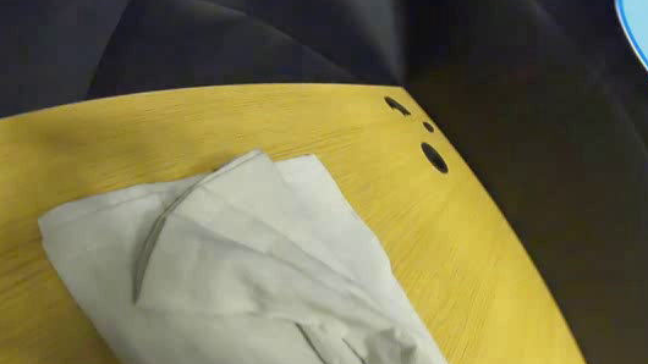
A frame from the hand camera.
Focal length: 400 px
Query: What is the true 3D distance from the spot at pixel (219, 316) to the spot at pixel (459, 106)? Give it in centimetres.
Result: 53.5 cm.
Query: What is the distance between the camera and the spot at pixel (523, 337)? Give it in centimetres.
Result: 36.8 cm.
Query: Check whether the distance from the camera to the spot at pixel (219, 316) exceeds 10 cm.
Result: Yes.
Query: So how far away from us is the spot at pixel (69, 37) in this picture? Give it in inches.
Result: 14.8 in.
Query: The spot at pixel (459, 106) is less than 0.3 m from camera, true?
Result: No.
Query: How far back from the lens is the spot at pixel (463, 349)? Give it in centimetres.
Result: 26.9 cm.
